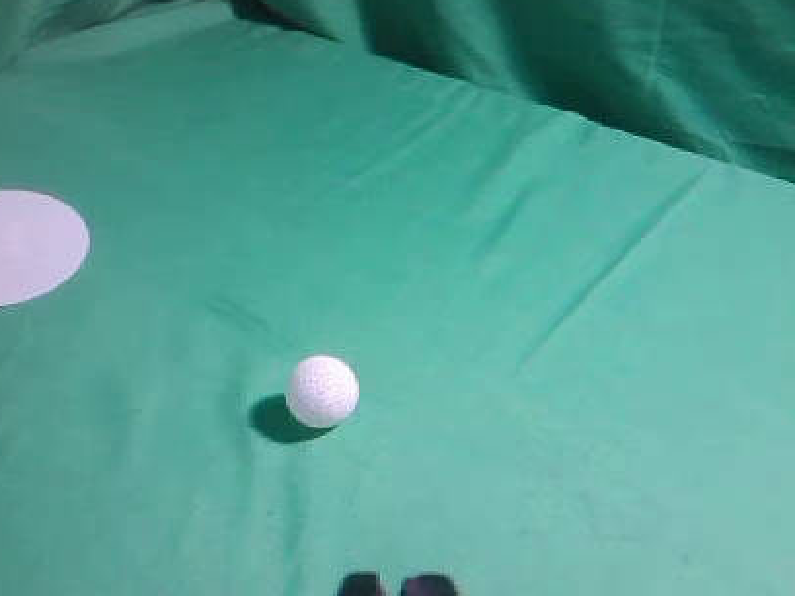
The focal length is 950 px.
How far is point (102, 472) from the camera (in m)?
0.524
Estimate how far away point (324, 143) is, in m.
0.792
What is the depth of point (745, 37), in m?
0.725
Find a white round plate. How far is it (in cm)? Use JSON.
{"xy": [8, 246], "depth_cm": 67.6}
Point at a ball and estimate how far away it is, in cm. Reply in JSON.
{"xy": [324, 382], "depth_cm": 52.3}
